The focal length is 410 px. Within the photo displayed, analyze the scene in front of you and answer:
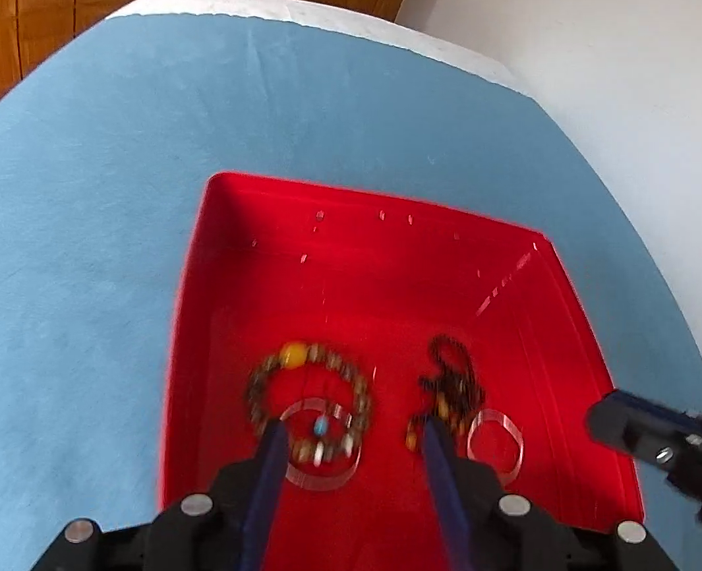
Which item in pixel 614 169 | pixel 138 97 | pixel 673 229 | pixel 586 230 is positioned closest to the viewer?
pixel 138 97

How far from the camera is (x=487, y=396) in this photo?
10.21 inches

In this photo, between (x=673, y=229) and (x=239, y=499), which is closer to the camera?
(x=239, y=499)

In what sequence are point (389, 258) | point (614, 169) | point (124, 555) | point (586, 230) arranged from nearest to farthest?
point (124, 555) < point (389, 258) < point (586, 230) < point (614, 169)

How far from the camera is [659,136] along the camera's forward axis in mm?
554

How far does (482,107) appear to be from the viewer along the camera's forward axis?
25.43 inches

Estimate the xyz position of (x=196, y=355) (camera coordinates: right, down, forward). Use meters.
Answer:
(-0.079, 0.034, 0.194)

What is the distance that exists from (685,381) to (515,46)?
3.493 ft

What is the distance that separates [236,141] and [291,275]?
6.69 inches

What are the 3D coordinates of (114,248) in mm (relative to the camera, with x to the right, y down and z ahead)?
(-164, -30, 248)

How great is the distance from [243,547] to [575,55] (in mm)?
1098

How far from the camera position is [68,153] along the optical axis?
0.295 metres

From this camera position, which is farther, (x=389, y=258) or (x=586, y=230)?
(x=586, y=230)

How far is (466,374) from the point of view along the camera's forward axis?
10.30 inches

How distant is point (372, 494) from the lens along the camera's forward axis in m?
0.197

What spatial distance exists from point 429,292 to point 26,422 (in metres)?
0.286

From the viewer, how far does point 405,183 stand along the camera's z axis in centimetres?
39.2

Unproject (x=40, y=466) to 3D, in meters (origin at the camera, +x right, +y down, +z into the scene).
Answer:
(-0.164, 0.088, 0.149)

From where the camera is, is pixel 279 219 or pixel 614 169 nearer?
pixel 279 219

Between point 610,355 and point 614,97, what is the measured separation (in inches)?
25.52

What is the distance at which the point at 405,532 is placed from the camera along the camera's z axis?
0.188 meters

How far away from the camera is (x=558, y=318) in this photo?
0.261 m

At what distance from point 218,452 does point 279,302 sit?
0.105 meters
